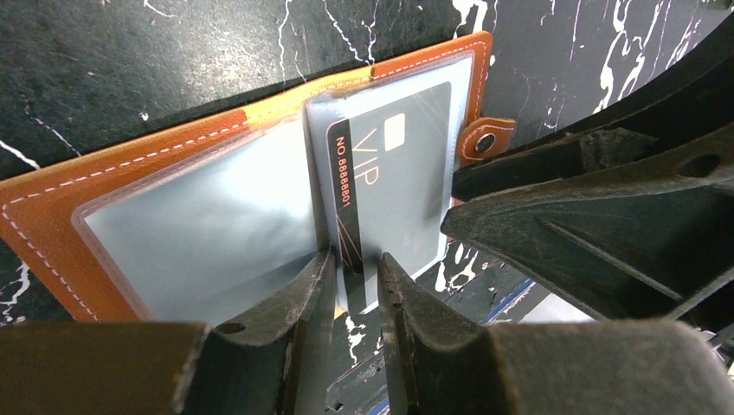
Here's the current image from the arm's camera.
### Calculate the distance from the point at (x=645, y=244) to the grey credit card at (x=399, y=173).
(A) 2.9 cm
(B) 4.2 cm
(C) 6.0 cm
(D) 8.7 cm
D

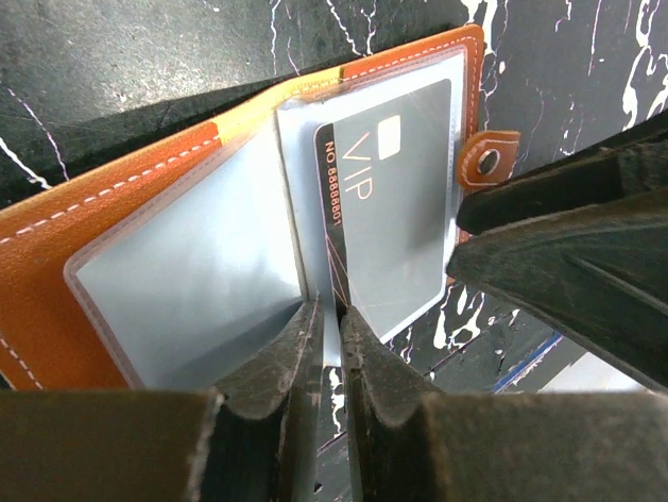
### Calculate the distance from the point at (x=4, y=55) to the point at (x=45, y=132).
1.5 cm

